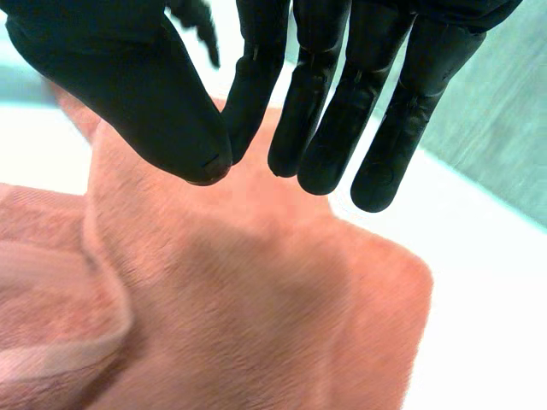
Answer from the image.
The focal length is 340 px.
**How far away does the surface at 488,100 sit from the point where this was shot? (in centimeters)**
63

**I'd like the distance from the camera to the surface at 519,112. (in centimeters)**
60

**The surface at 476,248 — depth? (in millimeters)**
419

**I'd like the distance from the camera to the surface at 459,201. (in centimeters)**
54

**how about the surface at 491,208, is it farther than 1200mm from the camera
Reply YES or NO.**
NO

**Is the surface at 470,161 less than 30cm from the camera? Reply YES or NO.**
NO

